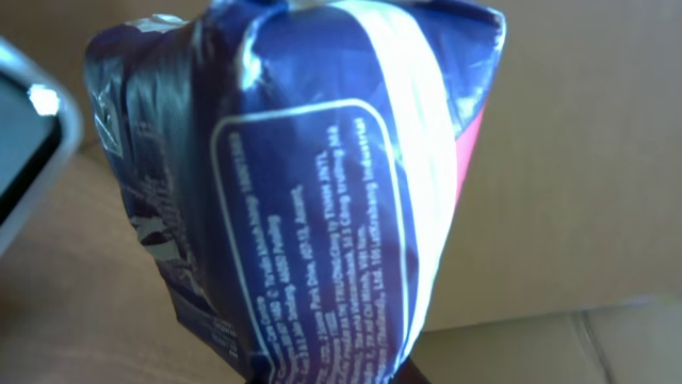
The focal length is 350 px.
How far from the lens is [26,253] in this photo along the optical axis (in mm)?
208

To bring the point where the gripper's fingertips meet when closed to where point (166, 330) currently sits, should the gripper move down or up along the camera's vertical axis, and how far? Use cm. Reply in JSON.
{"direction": "down", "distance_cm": 7.9}

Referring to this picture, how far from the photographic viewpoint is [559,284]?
54.1 cm

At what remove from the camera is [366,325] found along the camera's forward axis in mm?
62

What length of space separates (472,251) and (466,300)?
129 millimetres

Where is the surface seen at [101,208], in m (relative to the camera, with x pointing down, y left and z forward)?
(0.014, 0.180, 0.262)

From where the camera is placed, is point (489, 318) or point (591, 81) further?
point (489, 318)

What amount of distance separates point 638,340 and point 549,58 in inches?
20.59

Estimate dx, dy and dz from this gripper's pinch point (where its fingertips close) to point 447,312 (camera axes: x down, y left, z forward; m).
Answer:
(0.173, -0.187, 0.494)

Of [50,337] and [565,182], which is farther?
[565,182]

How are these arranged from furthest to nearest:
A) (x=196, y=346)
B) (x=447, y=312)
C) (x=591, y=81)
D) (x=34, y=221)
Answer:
(x=447, y=312)
(x=591, y=81)
(x=196, y=346)
(x=34, y=221)

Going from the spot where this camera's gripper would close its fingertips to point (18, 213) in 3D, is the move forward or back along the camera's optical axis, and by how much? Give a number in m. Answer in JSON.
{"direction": "forward", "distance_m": 0.050}

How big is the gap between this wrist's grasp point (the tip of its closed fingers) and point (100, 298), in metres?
0.224

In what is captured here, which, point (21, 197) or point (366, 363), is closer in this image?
point (366, 363)

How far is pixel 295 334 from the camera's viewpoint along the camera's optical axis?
6.0 cm

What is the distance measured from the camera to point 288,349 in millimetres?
61

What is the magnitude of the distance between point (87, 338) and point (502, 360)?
25.09 inches

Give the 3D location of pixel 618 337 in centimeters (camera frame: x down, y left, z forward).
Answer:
(24.1, -46.1, 56.2)

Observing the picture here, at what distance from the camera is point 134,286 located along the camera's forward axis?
0.267 metres

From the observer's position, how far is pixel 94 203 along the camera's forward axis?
0.847 ft

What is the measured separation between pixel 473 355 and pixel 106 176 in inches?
25.53

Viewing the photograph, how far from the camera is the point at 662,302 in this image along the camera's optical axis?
0.556 metres

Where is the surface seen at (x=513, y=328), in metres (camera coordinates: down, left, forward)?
(0.250, -0.319, 0.624)

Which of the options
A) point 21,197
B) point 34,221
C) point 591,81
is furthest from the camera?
point 591,81

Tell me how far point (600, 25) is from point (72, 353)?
472 millimetres

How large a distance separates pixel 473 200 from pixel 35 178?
0.402m

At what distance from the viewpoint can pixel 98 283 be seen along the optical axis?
242 millimetres
